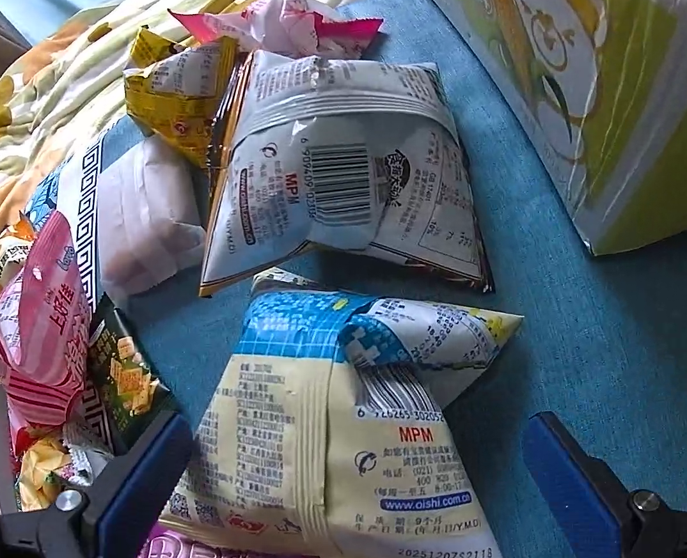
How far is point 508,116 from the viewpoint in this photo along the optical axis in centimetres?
16.7

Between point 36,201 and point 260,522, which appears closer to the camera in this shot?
point 260,522

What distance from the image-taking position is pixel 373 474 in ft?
0.30

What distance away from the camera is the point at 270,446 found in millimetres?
97

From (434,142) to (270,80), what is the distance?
2.49 inches

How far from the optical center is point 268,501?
0.09 m

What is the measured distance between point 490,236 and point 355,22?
5.64 inches

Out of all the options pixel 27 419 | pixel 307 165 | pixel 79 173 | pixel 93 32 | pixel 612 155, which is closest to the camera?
pixel 612 155

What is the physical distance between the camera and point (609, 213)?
0.354 feet

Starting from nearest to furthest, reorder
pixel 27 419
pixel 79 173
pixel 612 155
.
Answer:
pixel 612 155 → pixel 27 419 → pixel 79 173

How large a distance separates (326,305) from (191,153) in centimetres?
13.1

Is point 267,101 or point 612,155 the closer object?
point 612,155

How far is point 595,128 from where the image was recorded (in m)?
0.09

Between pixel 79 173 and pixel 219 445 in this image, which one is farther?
pixel 79 173

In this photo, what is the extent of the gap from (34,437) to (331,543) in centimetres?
18.1

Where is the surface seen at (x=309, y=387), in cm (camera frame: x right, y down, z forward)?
(-0.9, 2.8, 10.1)

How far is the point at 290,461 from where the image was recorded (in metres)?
0.09

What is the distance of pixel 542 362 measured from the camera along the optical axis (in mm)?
137

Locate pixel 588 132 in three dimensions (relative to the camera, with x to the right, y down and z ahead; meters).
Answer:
(0.072, -0.045, 0.095)

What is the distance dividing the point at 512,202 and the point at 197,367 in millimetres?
166

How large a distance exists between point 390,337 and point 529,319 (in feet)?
0.23

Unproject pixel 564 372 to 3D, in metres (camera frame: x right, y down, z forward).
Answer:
(0.086, 0.035, 0.133)

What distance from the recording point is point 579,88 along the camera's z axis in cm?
8.6
